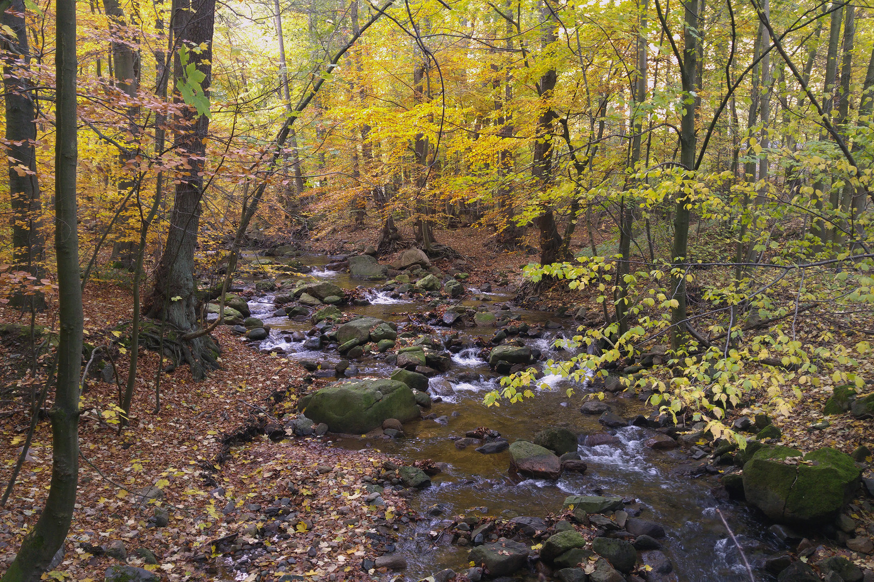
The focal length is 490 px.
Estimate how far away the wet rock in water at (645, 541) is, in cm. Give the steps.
Edge pixels: (633, 545), (661, 544)
Actual size ≈ 30.9 cm
Size in pixels = √((661 − 633)² + (545 − 544)²) = 28 px
Depth = focal length × actual size ÷ size in pixels = 490 × 30.9 ÷ 28 = 540.8 cm
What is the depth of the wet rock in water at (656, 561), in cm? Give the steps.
Edge pixels: (645, 550), (667, 573)
Actual size ≈ 33.8 cm
Size in pixels = √((667 − 645)² + (573 − 550)²) = 32 px
Depth = focal length × actual size ÷ size in pixels = 490 × 33.8 ÷ 32 = 517.6 cm
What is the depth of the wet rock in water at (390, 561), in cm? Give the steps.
Edge pixels: (375, 560), (406, 563)
Actual size ≈ 31.9 cm
Size in pixels = √((406 − 375)² + (563 − 560)²) = 31 px
Depth = focal length × actual size ÷ size in pixels = 490 × 31.9 ÷ 31 = 504.2 cm
